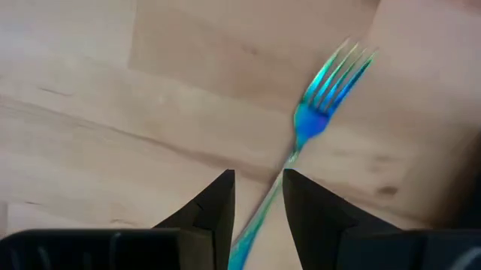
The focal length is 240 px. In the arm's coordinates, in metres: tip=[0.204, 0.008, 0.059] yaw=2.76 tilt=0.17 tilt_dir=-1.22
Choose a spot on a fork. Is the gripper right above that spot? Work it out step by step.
Fork: pixel (325, 96)
Where the gripper would land: (264, 140)
Offset right in the image ≈ 0.040 m
Offset up in the image ≈ 0.031 m
Image right, in the arm's axes = (cos(yaw), sin(yaw)) = (cos(2.76), sin(2.76)) = (-0.928, 0.372)
Image up, in the arm's axes = (-sin(yaw), cos(yaw)) = (-0.372, -0.928)
Move = offset right × image right + offset up × image up = 0.040 × (-0.928, 0.372) + 0.031 × (-0.372, -0.928) = (-0.049, -0.014) m
Target = tip + move = (0.204, 0.008) + (-0.049, -0.014) = (0.155, -0.006) m
Length of the move = √((-0.049)² + (-0.014)²) = 0.051 m
Lined up (within 0.02 m)? 0.051 ≥ 0.02, so no
